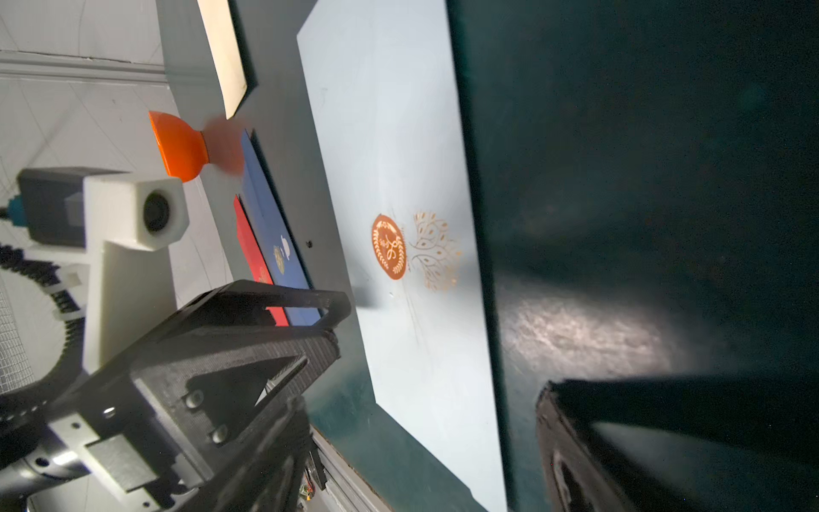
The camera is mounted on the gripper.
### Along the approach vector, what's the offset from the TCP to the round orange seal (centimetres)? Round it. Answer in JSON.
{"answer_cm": 7}

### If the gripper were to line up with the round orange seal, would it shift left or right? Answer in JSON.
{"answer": "left"}

